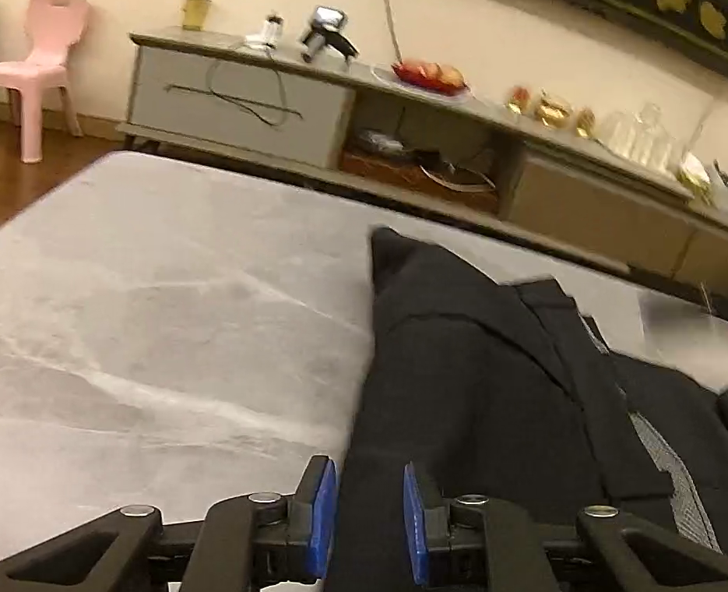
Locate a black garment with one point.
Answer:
(494,375)

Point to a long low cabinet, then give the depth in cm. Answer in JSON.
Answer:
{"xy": [378, 126], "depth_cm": 172.7}

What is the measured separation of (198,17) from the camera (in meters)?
1.660

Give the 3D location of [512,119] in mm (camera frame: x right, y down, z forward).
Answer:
(432, -519, 1597)

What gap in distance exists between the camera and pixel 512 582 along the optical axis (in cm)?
7.0

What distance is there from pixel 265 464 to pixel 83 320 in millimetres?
137

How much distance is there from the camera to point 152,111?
4.921 ft

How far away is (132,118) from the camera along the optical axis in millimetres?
1516

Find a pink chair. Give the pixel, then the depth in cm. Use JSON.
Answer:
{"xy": [26, 70], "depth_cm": 152.6}

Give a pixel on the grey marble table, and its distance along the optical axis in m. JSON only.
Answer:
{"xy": [104, 360], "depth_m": 0.272}

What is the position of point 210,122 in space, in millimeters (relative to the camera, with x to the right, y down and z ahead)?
(-421, -479, 1502)

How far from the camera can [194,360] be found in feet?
0.958

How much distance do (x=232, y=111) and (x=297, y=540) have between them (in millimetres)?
1538

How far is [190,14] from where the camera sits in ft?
5.421

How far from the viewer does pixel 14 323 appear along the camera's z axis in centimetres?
27.3

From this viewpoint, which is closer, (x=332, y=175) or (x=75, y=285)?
(x=75, y=285)

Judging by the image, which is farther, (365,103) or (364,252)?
(365,103)

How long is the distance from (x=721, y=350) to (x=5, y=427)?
0.585m

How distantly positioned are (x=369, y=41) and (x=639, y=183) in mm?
927

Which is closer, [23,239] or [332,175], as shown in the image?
[23,239]

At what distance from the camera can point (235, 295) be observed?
1.167ft
